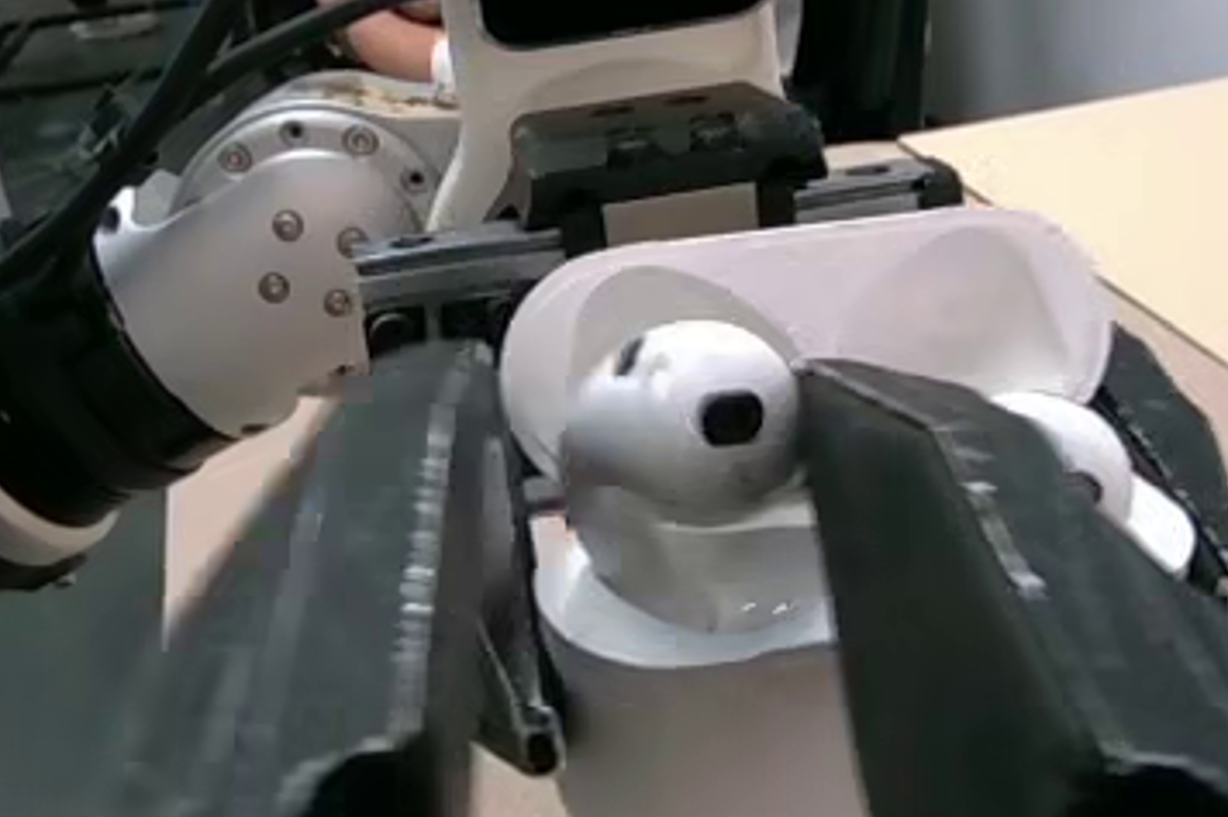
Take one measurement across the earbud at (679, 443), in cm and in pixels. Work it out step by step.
Real size: about 1.5 cm
Edges: (679, 322), (679, 518)
Apparent size = 518 - 322 = 196 px
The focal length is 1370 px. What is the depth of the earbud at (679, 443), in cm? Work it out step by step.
Distance = focal length * real size / apparent size = 1370 * 1.5 / 196 = 10.5 cm
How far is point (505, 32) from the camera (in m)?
0.17
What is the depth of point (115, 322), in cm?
24.5
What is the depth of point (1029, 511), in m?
0.07
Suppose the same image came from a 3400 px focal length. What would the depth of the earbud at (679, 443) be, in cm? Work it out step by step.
Distance = focal length * real size / apparent size = 3400 * 1.5 / 196 = 26.0 cm
